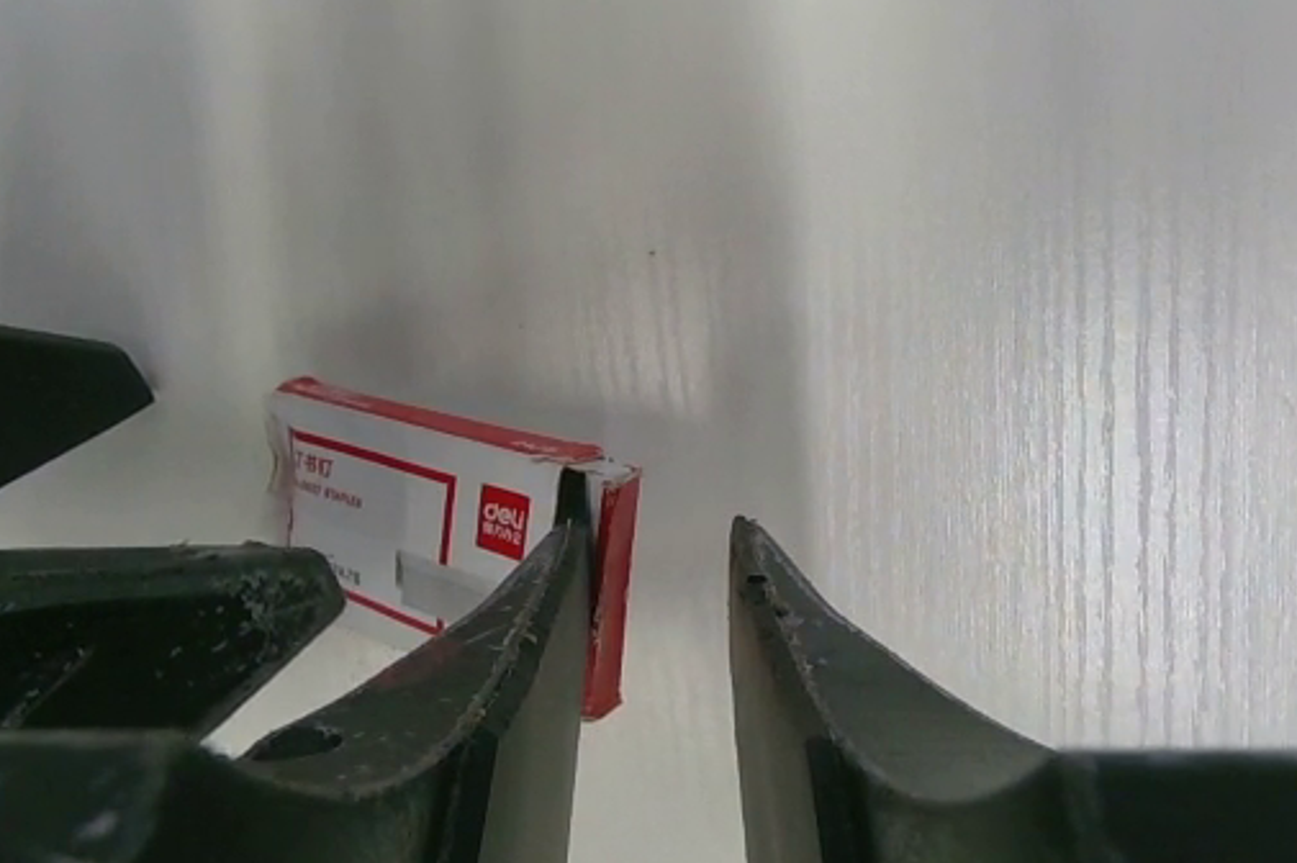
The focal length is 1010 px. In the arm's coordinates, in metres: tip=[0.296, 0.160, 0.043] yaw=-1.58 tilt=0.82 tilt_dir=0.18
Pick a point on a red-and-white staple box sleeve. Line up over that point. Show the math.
Red-and-white staple box sleeve: pixel (422, 504)
Going straight down, the gripper lands at: (691, 512)
Error right in the image ≈ -0.039 m
Error up in the image ≈ 0.005 m
Image right, in the arm's axes = (cos(yaw), sin(yaw)) = (cos(-1.58), sin(-1.58)) = (-0.009, -1.000)
Image up, in the arm's axes = (-sin(yaw), cos(yaw)) = (1.000, -0.009)
Move = error right * image right + error up * image up = -0.039 * (-0.009, -1.000) + 0.005 * (1.000, -0.009) = (0.005, 0.039) m
Target = tip + move = (0.296, 0.160) + (0.005, 0.039) = (0.301, 0.199) m
Distance to move = sqrt(0.005^2 + 0.039^2) = 0.039 m
Lined up already (within 0.02 m)? 0.039 >= 0.02, so no
